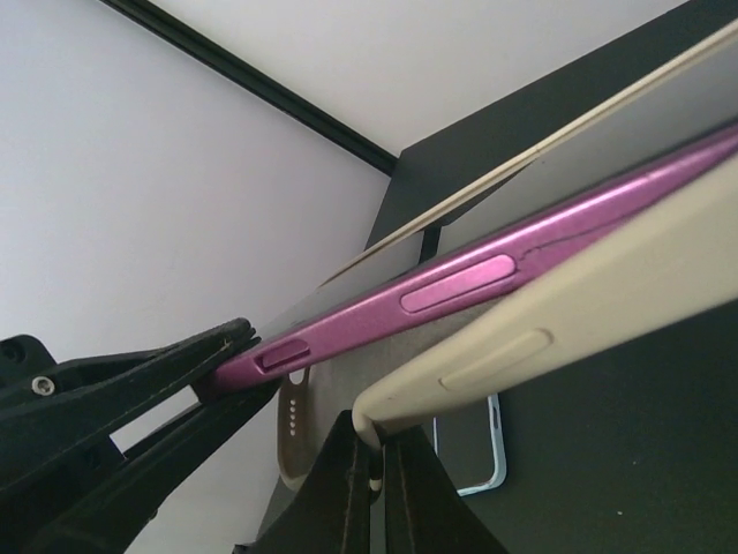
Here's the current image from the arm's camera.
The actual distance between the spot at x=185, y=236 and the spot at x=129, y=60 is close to 0.286 meters.
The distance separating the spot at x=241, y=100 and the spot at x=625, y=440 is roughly 0.734 meters.
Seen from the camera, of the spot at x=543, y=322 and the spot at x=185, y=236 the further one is the spot at x=185, y=236.
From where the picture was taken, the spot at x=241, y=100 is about 0.769 meters away.
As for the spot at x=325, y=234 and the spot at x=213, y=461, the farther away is the spot at x=325, y=234.
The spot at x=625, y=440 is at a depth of 0.295 meters.
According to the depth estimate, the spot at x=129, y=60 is 0.699 meters from the camera.
